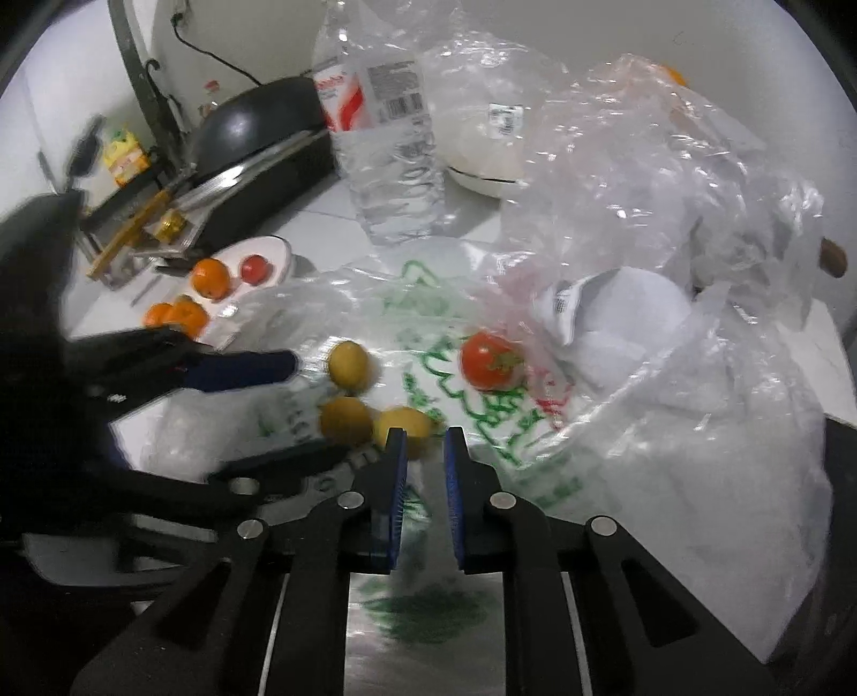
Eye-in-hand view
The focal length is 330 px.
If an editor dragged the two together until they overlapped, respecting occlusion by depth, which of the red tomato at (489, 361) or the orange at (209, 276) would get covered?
the orange
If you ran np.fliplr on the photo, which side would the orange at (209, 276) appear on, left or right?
right
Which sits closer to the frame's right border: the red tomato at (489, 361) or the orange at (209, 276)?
the red tomato
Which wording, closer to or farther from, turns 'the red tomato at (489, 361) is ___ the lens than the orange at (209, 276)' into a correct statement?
closer to
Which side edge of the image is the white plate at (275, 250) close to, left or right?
left
